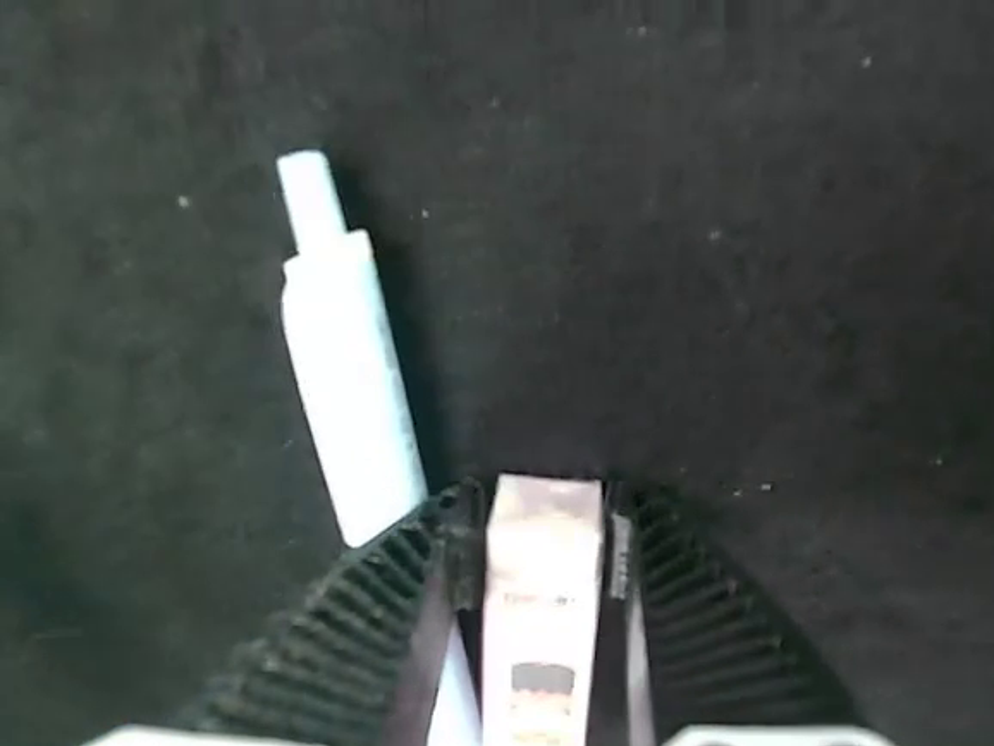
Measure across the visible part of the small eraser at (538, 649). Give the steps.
Actual size ~ 1.8 cm
Opposite edges: (480, 645), (594, 654)
Size in pixels = sqrt((594 - 480)**2 + (654 - 645)**2) = 114 px
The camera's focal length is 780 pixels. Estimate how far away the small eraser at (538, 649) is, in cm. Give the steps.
Depth = focal length * actual size / size in pixels = 780 * 1.8 / 114 = 12.3 cm
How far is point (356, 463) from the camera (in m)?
0.113
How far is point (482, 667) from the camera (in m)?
0.126
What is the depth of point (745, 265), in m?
0.105
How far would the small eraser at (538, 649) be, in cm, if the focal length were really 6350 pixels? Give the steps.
Depth = focal length * actual size / size in pixels = 6350 * 1.8 / 114 = 100.3 cm
